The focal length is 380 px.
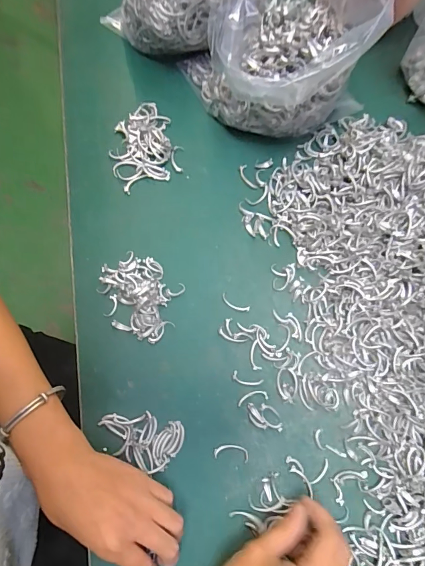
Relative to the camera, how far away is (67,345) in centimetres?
49.1

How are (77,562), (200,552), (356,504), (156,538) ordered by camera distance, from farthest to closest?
(77,562)
(356,504)
(200,552)
(156,538)

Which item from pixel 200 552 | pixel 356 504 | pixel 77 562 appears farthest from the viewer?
pixel 77 562

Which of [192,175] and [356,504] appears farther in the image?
[192,175]

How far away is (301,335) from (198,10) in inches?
13.15

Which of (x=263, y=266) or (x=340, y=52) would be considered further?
(x=263, y=266)

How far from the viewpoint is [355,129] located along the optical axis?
0.467m

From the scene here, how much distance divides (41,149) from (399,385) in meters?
1.237

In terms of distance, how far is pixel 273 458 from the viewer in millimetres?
338

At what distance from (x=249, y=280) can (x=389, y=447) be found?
0.198 metres

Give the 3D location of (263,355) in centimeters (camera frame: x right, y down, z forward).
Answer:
(4.3, 7.4, 37.2)

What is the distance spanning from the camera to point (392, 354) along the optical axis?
378 millimetres

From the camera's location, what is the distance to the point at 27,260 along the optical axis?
112.3 cm

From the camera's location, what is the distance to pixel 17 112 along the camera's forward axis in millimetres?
1251

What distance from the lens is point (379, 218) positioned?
0.427 meters

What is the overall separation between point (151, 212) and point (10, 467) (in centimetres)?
27.5

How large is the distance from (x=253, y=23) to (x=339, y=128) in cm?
14.2

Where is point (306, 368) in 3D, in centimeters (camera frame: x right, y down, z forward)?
(8.3, 8.5, 37.3)

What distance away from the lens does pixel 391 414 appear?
36.2 centimetres

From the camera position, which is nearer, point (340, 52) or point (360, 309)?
point (340, 52)

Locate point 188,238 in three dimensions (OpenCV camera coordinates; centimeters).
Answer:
(-3.2, -4.1, 40.3)

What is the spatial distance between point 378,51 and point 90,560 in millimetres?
625

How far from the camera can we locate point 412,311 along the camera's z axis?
400mm
